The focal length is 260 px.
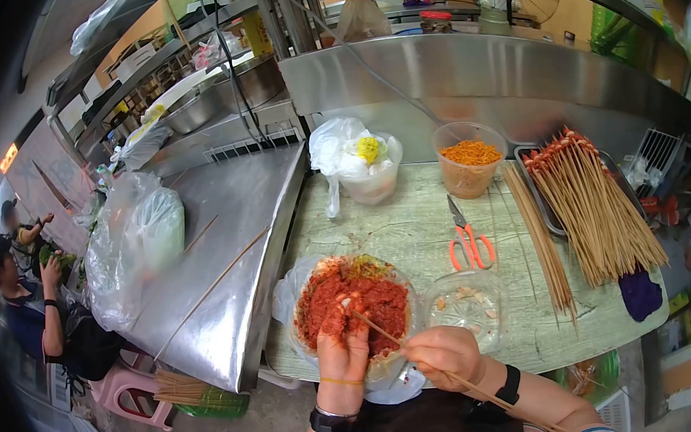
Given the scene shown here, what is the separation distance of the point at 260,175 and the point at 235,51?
2.198m

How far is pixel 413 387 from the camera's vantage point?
330mm

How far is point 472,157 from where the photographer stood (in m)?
0.503

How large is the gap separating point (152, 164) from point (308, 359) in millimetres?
988

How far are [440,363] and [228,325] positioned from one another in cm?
34.5

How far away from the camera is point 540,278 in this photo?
1.280ft

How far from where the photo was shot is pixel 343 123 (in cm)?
55.8

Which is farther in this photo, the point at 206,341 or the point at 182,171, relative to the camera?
the point at 182,171

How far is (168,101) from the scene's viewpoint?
101.2 cm

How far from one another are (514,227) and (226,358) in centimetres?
62.6

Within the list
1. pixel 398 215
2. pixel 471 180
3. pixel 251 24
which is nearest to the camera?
pixel 471 180

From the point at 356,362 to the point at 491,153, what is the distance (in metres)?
0.493

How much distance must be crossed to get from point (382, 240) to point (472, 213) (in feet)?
0.705

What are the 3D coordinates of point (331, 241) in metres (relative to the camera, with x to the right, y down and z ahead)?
(-0.033, 0.058, 0.579)

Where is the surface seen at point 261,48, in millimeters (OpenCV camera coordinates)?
(-316, -605, 746)

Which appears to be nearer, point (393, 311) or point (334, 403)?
point (334, 403)

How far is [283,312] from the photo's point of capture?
0.449 metres

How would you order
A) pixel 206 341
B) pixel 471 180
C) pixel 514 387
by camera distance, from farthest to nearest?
1. pixel 471 180
2. pixel 206 341
3. pixel 514 387

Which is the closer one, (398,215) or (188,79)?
(398,215)

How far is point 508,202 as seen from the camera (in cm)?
52.0

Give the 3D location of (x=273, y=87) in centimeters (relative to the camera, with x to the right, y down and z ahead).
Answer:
(-19.6, -34.0, 60.3)

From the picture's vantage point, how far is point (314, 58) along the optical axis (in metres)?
0.462

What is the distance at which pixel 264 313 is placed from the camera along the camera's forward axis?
1.460ft
